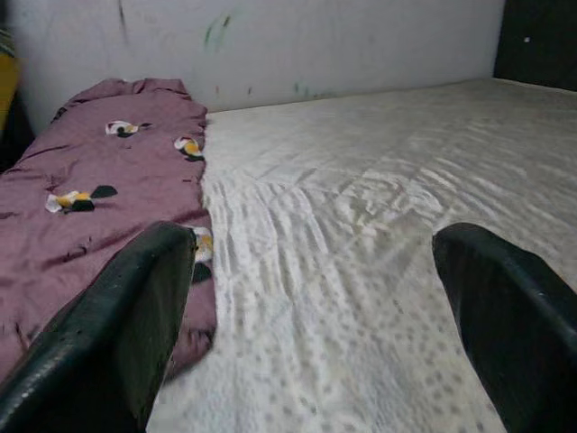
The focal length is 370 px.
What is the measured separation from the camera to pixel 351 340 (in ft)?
1.234

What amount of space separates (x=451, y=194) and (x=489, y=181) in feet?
0.307

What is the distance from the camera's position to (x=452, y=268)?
0.094 metres

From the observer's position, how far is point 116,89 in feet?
4.079

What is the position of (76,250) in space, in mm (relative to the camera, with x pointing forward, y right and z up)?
(519, -297, -55)

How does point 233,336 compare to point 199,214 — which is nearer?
point 233,336

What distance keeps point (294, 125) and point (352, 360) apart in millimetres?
860

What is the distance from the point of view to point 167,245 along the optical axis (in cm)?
8.3

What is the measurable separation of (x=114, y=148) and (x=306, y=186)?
1.789 ft

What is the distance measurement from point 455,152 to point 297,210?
0.425 m

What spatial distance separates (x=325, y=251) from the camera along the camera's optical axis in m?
0.519

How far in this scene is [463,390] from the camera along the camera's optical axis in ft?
1.036

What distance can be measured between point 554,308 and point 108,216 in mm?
657

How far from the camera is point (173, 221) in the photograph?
576 millimetres

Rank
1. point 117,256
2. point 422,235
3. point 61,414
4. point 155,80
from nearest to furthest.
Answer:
1. point 61,414
2. point 117,256
3. point 422,235
4. point 155,80

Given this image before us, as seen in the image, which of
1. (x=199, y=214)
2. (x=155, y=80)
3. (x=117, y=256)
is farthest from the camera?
(x=155, y=80)

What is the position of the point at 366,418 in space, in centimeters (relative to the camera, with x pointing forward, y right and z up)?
(30.3, 6.6, -17.0)

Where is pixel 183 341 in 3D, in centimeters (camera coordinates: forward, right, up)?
(36.1, -10.1, -12.8)

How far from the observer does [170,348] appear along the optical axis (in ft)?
0.278

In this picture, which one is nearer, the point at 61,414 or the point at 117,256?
the point at 61,414

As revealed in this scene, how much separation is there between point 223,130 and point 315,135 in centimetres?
30.4

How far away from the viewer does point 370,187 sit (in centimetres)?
69.4

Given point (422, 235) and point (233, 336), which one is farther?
point (422, 235)
